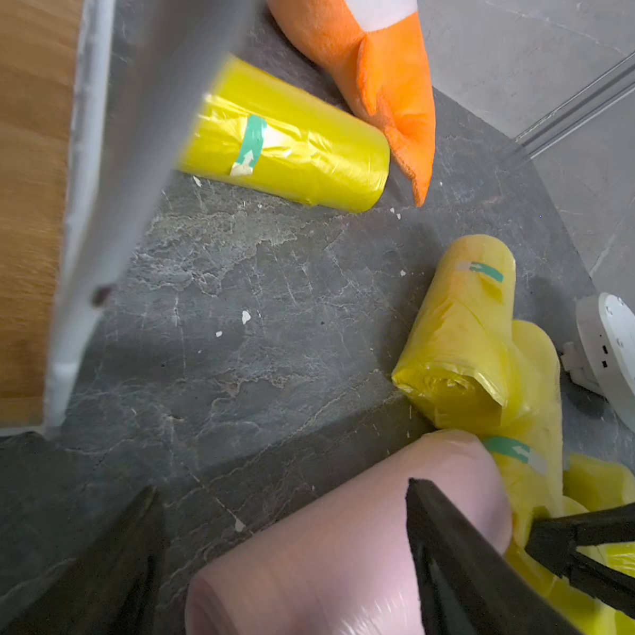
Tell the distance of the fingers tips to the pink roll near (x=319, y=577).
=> 0.9 in.
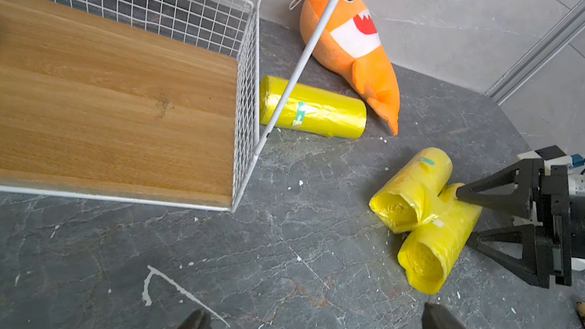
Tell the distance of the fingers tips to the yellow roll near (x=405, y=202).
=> 9.5 in.
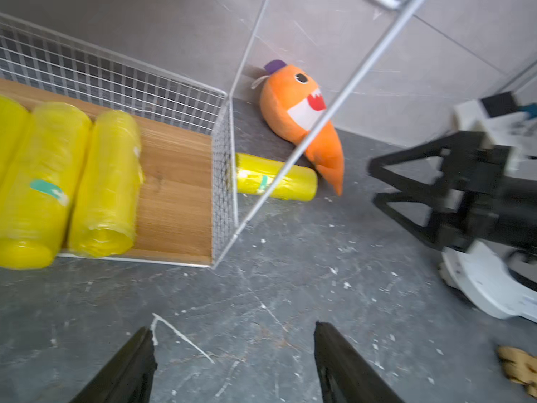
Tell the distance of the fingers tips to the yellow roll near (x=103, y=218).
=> 5.7 in.
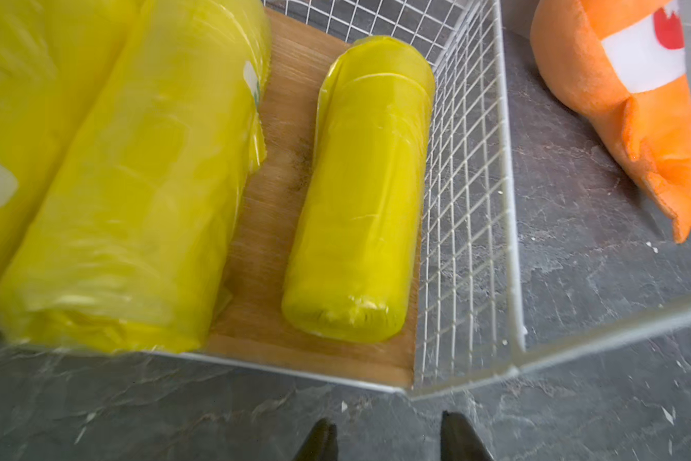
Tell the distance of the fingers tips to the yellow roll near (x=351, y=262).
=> 2.0 in.
